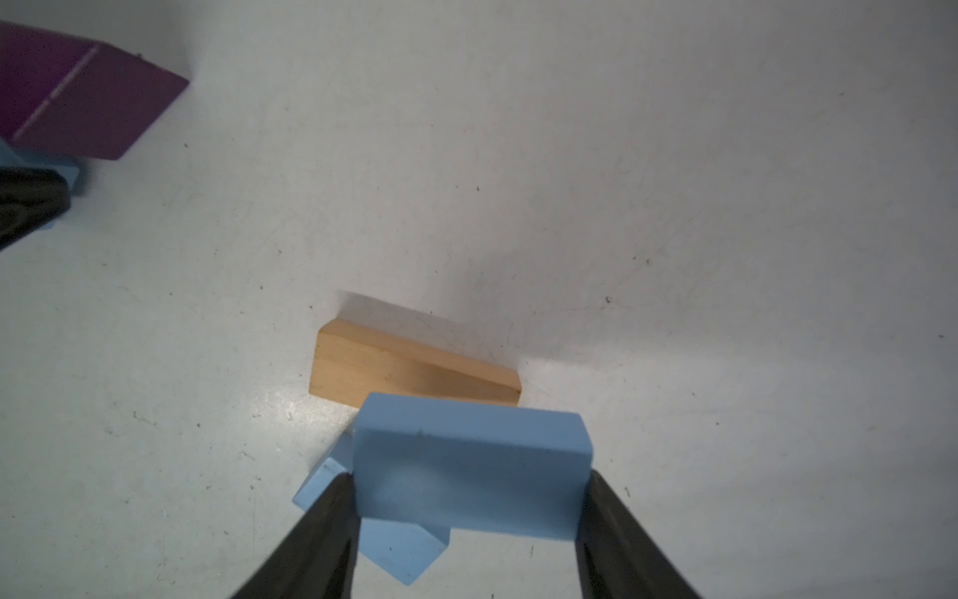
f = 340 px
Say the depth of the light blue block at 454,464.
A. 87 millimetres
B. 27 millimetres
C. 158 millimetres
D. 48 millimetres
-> A.
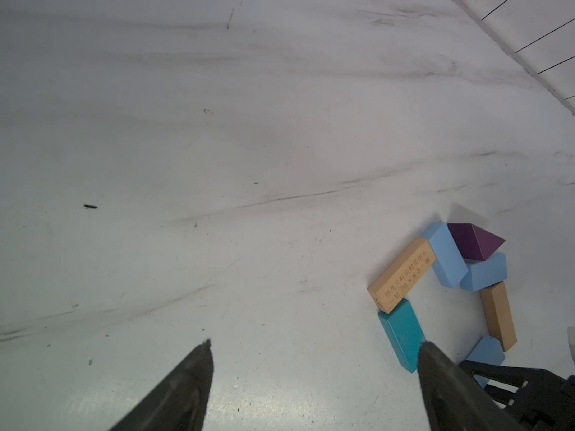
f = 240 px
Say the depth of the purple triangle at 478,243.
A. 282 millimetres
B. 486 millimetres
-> A.
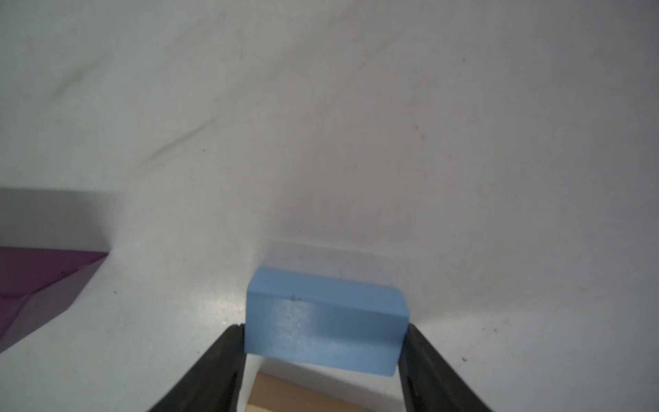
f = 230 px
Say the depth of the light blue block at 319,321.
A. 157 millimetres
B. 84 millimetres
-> B.
